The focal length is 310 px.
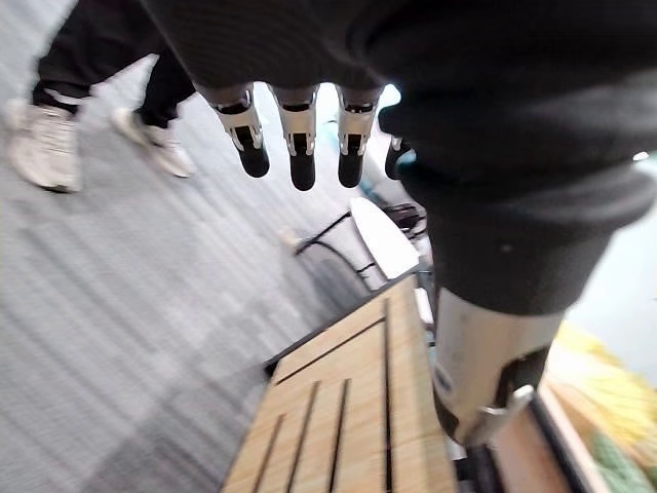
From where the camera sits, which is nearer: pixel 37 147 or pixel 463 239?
pixel 463 239

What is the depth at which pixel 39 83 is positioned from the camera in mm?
716

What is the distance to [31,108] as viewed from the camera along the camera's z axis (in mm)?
730

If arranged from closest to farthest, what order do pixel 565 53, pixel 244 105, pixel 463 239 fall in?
pixel 565 53 → pixel 463 239 → pixel 244 105

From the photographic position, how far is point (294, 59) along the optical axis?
6.9 cm

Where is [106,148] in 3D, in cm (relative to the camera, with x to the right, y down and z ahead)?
(-65.6, -30.1, 87.6)

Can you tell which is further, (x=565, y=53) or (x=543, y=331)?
(x=543, y=331)

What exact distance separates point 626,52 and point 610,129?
0.014 metres

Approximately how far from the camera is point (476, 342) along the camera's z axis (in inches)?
3.31

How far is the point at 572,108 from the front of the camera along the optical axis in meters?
0.046

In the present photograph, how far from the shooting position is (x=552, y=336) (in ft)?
0.277

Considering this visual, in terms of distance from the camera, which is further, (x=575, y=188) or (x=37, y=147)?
(x=37, y=147)

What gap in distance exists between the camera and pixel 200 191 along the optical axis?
3.321 feet

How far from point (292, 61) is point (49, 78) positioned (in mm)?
984

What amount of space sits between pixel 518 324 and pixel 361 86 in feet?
0.242

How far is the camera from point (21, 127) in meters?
0.698

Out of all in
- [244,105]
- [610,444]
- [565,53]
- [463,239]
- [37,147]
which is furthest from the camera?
[37,147]

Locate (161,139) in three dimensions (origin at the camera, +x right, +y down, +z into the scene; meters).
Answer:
(-0.566, -0.372, 0.995)

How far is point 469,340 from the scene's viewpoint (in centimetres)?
8.6

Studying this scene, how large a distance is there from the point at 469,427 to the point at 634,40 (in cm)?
11.1

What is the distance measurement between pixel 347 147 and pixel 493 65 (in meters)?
0.129

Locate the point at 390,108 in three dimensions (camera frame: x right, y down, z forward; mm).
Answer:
(12, -32, 67)

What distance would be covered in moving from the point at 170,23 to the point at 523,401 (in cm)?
13.4
